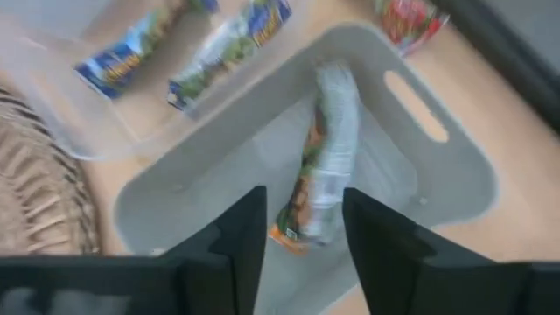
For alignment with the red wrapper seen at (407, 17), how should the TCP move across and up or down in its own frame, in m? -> 0.090 m right; 0.080 m up.
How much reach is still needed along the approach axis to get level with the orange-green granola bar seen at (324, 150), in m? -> 0.106 m.
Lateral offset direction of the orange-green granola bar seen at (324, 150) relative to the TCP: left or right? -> Right.
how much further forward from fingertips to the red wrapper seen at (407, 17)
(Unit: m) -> 0.151 m.
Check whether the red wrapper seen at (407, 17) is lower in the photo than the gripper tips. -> No.
